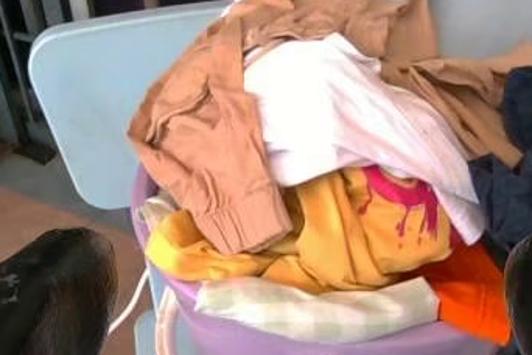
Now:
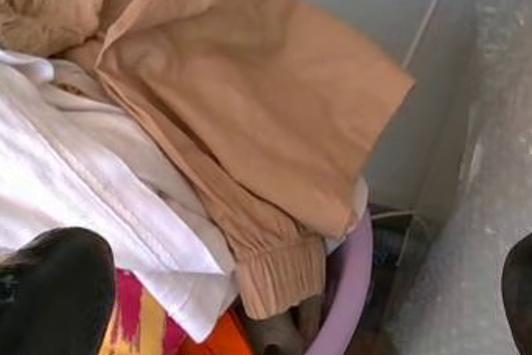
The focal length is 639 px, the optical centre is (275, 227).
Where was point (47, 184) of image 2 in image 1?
[392, 126]
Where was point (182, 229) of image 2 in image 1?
[465, 168]
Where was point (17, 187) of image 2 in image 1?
[376, 125]
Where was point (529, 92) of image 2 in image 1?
out of view
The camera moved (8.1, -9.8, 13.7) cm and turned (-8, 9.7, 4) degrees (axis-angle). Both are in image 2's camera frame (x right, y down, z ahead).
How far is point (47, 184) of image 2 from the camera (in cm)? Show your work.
In image 1: (392, 126)
Lens distortion: small
With the camera's turn undone = (392, 126) rotated by (8, -9.7, -4) degrees = (274, 30)
Parallax in x = 274 - 47 = 227 px
Pixels from centre = 274 - 275 = -1 px
Depth = (focal length · move right - pixels from centre · move ahead) / parallax = (639 · 8.1 - (-1) · 13.7) / 227 = (5175.9 - (-13.7)) / 227 = 5189.6 / 227 = 22.9 cm
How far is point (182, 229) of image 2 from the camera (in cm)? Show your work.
In image 1: (465, 168)
Lens distortion: small
With the camera's turn undone = (465, 168) rotated by (8, -9.7, -4) degrees = (347, 70)
Parallax in x = 347 - 182 = 165 px
Pixels from centre = 347 - 275 = 72 px
Depth = (focal length · move right - pixels from centre · move ahead) / parallax = (639 · 8.1 - 72 · 13.7) / 165 = (5175.9 - 986.4) / 165 = 4189.5 / 165 = 25.4 cm
